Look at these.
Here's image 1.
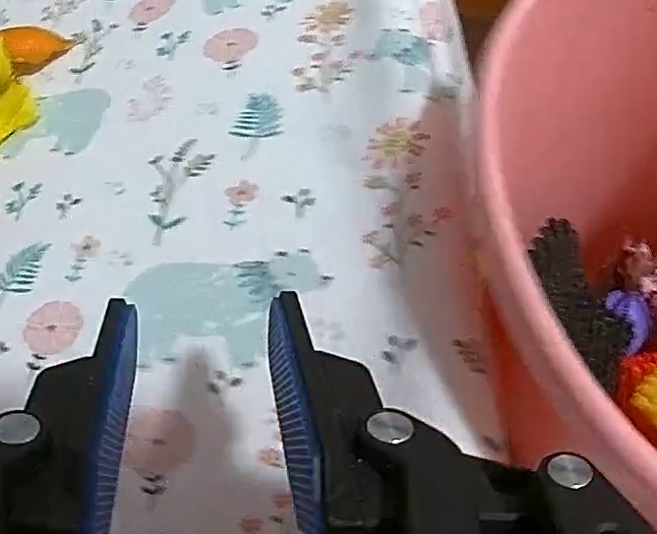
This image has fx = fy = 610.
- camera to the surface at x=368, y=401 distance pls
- The camera is 9.8 cm from the surface at x=368, y=401.
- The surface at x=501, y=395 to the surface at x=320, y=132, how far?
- 11.4 cm
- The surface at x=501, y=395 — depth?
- The surface at x=501, y=395 sits about 15.9 cm away.
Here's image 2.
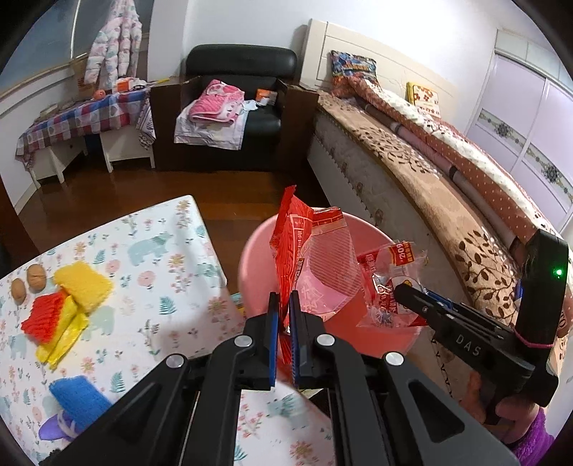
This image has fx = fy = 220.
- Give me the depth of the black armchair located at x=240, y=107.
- I'd say 101.5 cm.
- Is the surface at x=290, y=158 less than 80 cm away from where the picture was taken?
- Nope
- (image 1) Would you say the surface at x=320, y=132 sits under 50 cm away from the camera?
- Yep
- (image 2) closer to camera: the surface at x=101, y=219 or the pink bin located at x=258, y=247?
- Closer: the pink bin located at x=258, y=247
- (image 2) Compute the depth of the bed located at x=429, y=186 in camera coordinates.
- Depth: 51.7 cm.
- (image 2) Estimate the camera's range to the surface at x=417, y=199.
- It's 49.3 cm away.
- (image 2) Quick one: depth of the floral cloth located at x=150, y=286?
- It's 21.8 cm away.
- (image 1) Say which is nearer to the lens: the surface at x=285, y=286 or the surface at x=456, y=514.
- Should be the surface at x=456, y=514.
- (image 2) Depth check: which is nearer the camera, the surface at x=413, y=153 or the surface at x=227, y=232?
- The surface at x=413, y=153.
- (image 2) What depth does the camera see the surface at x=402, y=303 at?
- Its depth is about 17.4 cm.
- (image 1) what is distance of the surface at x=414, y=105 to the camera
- I'd say 20.5 cm.
